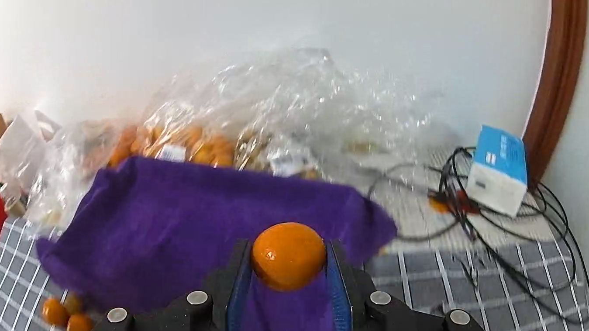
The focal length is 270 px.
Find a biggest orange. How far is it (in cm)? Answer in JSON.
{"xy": [289, 254], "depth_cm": 10.5}
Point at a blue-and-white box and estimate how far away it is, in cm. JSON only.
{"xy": [497, 183], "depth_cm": 27.1}
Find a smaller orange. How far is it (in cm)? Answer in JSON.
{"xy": [80, 323], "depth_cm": 17.5}
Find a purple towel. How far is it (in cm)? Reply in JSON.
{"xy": [153, 225], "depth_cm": 30.0}
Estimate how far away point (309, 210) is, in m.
0.299
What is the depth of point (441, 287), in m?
0.214
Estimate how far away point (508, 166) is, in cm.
26.8
